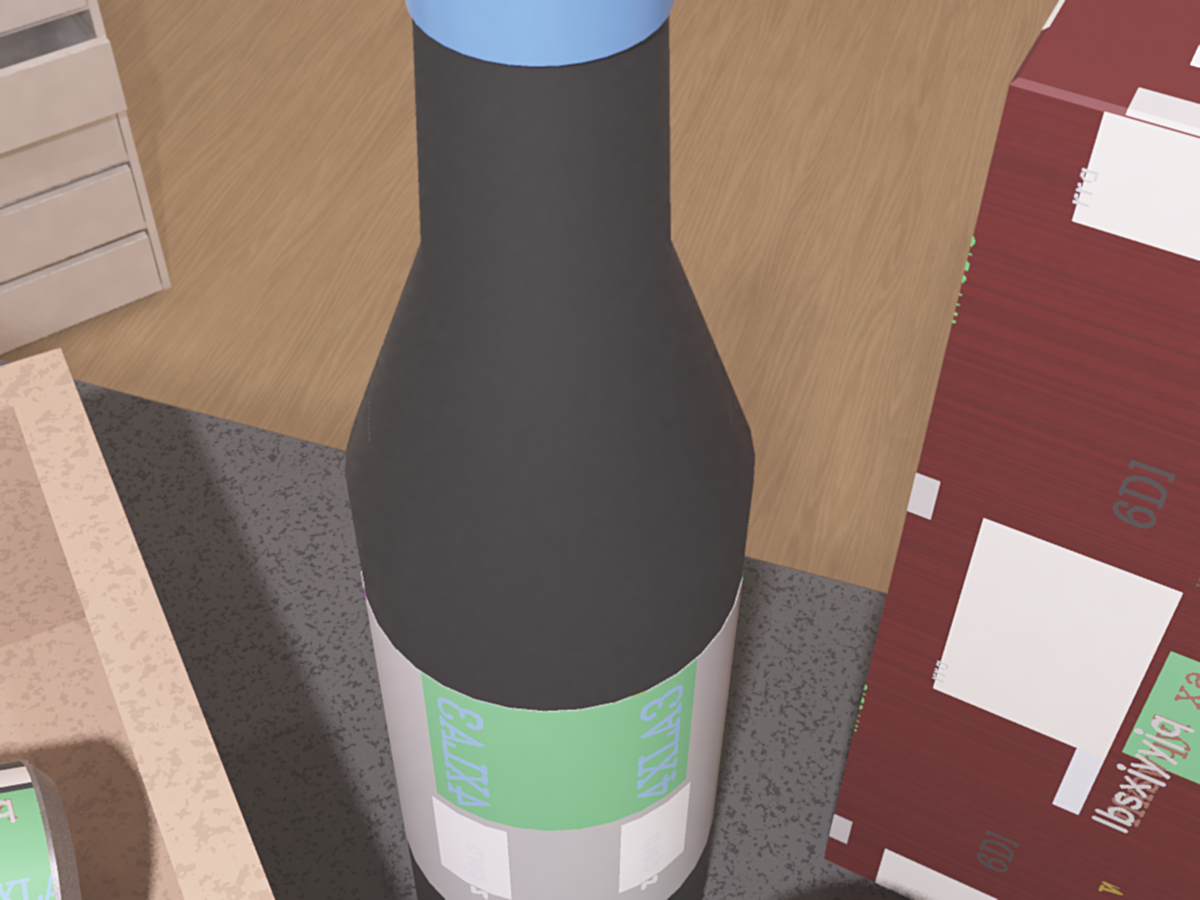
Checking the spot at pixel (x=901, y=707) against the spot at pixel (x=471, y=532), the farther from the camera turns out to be the spot at pixel (x=901, y=707).
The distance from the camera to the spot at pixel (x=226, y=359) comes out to 1762 millimeters.
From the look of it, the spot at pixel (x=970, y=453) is 234 millimeters from the camera.
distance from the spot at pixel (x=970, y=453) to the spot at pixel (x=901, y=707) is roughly 69 millimeters
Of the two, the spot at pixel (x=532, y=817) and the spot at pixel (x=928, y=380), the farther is the spot at pixel (x=928, y=380).
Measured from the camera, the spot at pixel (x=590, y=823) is 250 millimeters away.
